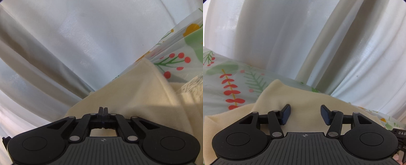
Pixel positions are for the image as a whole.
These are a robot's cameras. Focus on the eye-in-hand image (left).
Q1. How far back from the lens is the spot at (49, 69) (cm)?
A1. 28 cm or so.

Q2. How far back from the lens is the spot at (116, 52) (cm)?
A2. 25 cm or so.

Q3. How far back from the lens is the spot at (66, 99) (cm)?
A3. 36 cm or so.

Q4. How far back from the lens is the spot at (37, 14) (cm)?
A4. 17 cm or so.

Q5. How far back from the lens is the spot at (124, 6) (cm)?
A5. 17 cm or so.

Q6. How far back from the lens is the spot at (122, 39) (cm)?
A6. 23 cm or so.

